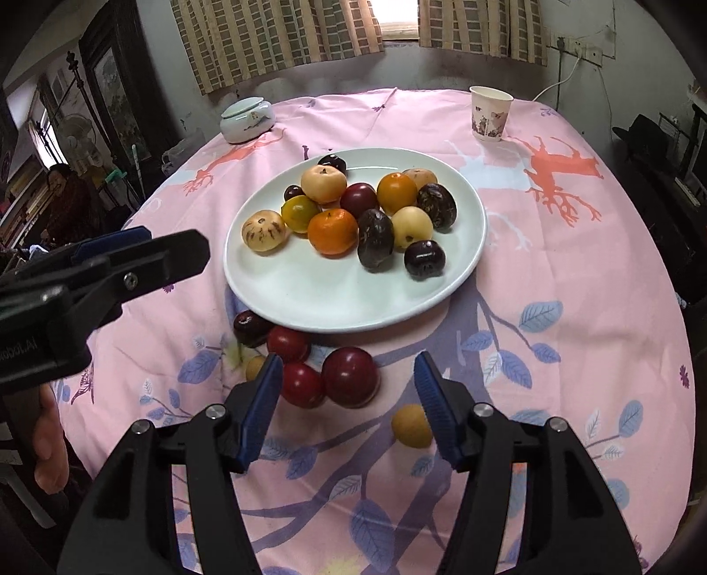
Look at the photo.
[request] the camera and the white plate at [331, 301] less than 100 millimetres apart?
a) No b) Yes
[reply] a
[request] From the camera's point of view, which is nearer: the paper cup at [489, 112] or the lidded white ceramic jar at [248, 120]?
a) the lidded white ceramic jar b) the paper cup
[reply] b
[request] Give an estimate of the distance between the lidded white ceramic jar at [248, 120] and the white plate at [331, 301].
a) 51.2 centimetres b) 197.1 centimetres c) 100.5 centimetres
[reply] a
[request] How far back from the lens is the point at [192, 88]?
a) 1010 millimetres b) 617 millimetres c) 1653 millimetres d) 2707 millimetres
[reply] a
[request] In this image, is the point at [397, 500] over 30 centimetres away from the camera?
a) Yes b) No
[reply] b
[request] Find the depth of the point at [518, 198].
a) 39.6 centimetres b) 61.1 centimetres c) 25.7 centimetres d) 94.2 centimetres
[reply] c
